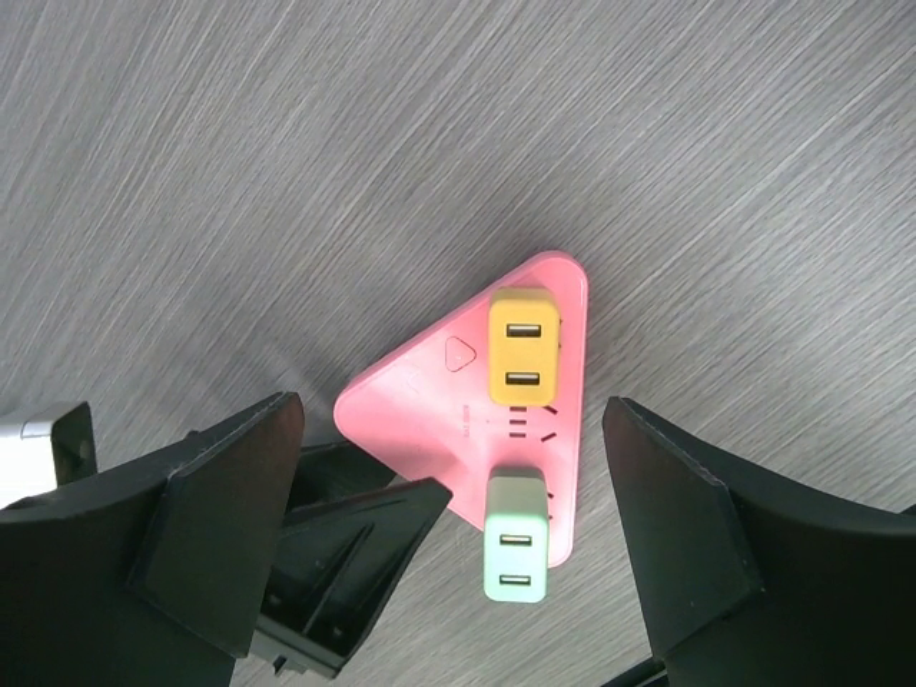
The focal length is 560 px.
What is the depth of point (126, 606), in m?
0.072
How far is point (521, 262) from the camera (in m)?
0.274
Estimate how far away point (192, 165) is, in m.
0.314
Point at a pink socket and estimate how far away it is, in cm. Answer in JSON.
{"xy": [415, 408], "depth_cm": 26.0}
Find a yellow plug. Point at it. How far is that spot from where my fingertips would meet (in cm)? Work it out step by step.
Where the fingertips would meet: at (449, 410), depth: about 14.9 cm
Yellow plug: at (520, 348), depth: about 20.3 cm
Forward = object depth - fingertip depth = 20.3 - 14.9 = 5.4 cm
Right of the fingertips: about 2.4 cm
Down from the fingertips: about -1.6 cm
Straight-line distance = sqrt(forward^2 + right^2 + down^2) = sqrt(5.4^2 + 2.4^2 + (-1.6)^2) = 6.1 cm
